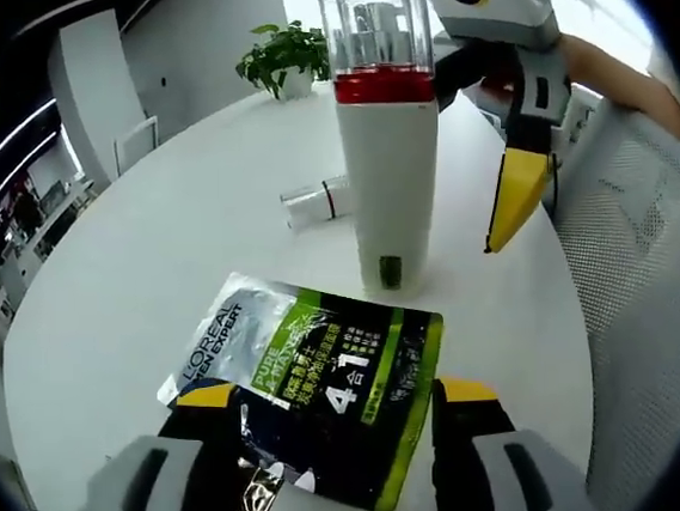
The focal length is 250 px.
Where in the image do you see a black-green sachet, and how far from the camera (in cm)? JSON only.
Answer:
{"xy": [319, 394], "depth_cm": 11.4}

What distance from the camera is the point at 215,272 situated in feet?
0.654

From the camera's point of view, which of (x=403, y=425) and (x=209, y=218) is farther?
(x=209, y=218)

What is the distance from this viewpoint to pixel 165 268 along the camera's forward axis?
21.4 centimetres

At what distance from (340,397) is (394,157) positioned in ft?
0.368

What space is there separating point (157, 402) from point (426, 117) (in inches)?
8.74

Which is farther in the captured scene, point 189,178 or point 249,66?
point 249,66

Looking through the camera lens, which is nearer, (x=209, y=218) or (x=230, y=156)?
(x=209, y=218)

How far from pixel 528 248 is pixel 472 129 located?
311 mm

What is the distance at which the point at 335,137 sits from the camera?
385mm

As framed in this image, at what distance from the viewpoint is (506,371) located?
0.111 m

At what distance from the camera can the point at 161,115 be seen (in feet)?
7.430

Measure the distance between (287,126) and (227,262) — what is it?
40.5cm

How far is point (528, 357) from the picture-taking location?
112 mm

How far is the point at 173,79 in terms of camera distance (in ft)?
6.297

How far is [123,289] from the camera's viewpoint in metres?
0.204

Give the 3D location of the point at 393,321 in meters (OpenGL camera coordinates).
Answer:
(0.031, -0.037, -0.139)

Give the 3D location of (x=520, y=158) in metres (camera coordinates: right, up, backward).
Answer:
(0.077, 0.042, -0.081)
